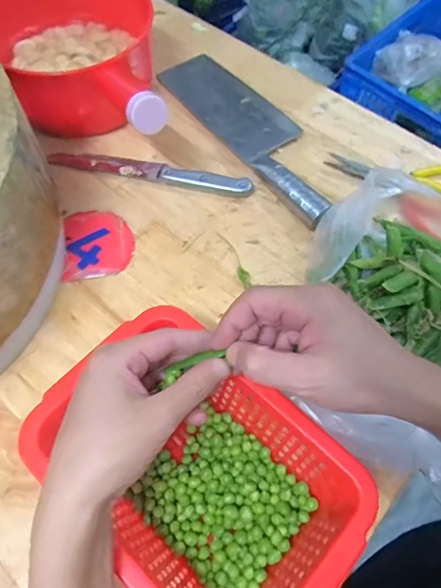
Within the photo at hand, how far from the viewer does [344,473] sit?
1.068 feet

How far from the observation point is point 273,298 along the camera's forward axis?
0.301 metres

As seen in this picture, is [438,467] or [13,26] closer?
[438,467]

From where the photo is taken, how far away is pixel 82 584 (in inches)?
10.18

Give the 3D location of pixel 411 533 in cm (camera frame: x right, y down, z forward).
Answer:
(21.3, 26.7, 51.3)

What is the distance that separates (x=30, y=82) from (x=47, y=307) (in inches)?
9.52

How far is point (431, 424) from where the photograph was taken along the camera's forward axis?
0.965ft

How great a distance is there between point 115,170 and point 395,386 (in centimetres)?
39.9

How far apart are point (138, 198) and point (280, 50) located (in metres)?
1.118

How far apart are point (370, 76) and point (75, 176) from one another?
3.075 ft

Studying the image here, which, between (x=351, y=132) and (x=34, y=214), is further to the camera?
(x=351, y=132)

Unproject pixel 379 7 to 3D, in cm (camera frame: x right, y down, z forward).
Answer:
(49.0, -88.4, 142.4)

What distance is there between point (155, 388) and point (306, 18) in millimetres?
1500

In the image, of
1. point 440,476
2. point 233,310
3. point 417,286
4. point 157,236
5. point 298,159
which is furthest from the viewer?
point 298,159

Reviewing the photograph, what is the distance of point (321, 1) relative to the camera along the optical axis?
147.7 centimetres

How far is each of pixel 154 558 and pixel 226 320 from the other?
19.2cm

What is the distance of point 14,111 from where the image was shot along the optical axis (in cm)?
37.2

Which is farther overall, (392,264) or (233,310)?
(392,264)

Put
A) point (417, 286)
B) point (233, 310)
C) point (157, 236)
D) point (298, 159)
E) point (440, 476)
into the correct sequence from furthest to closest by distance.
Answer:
1. point (298, 159)
2. point (157, 236)
3. point (417, 286)
4. point (440, 476)
5. point (233, 310)

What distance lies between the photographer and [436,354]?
1.419 feet

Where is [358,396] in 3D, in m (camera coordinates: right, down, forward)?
(0.086, 0.064, 0.286)

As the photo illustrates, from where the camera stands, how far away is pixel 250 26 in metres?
1.396

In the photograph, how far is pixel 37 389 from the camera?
0.425m
